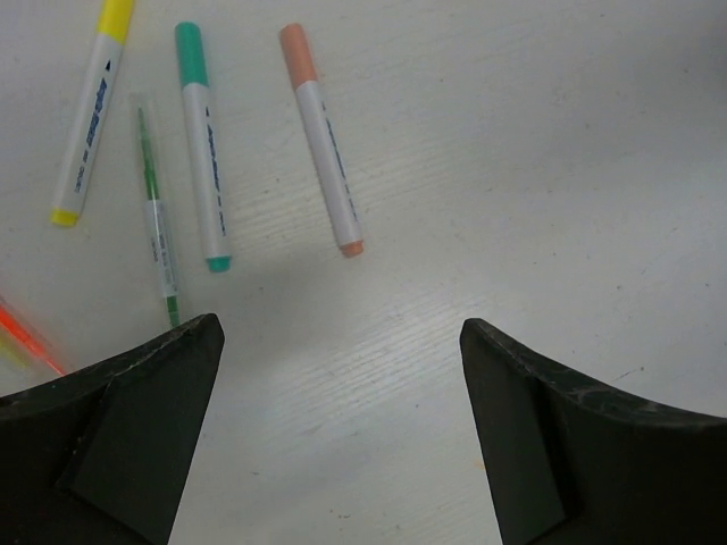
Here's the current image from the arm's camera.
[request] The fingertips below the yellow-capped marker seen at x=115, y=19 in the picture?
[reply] Yes.
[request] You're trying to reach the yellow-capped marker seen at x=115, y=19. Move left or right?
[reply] Looks like left.
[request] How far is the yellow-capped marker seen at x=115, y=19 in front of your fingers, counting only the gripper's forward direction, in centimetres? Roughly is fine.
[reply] The yellow-capped marker seen at x=115, y=19: 15 centimetres.
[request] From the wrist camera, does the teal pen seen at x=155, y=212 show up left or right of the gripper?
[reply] Looks like left.
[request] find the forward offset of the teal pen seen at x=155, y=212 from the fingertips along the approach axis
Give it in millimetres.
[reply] 81 millimetres along the approach axis.
